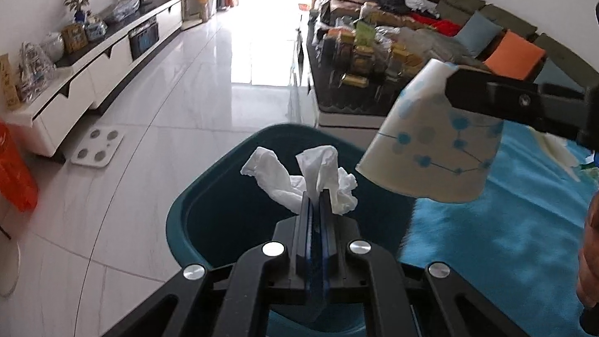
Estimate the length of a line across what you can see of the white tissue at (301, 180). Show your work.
Physical span ≈ 5.1 cm
Endpoints: (256, 180), (355, 180)
Span in pixels = 355 - 256 = 99 px
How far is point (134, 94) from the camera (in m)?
1.282
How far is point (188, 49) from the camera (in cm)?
187.6
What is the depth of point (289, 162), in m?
0.253
